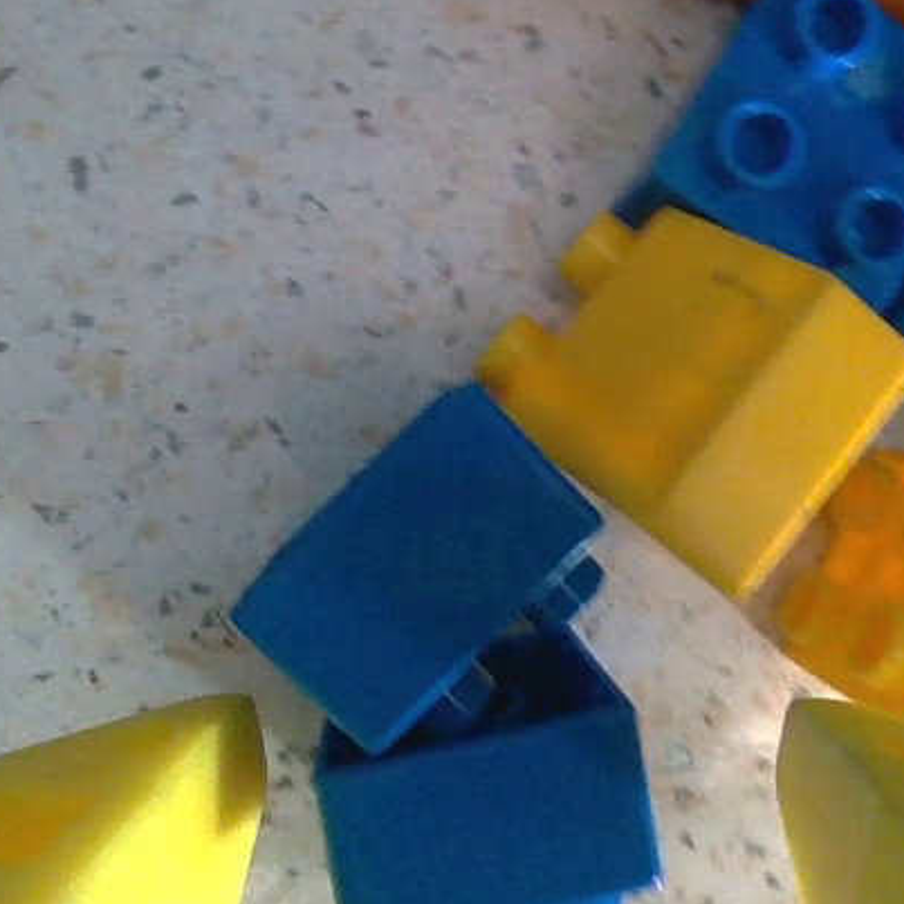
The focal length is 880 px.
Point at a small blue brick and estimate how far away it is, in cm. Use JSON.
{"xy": [458, 534], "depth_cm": 8.1}
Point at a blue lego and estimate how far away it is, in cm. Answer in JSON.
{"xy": [833, 137], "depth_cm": 9.7}
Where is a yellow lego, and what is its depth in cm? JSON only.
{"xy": [718, 380], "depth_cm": 8.7}
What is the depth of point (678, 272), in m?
0.095
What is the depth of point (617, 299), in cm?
9.7
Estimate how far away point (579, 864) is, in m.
0.083
